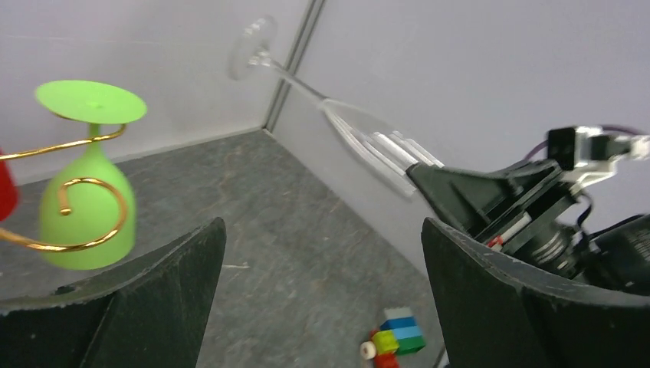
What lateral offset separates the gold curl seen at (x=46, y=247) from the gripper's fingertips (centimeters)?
15.2 left
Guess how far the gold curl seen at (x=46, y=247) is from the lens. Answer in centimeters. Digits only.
17.7
